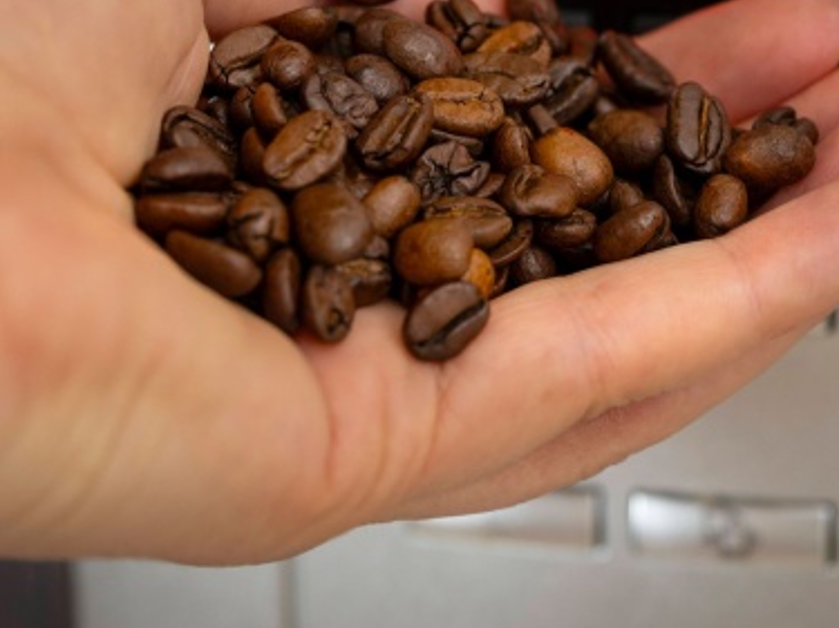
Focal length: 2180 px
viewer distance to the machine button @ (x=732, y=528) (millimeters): 319
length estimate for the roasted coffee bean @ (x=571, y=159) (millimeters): 14
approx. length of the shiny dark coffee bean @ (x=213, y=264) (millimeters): 12
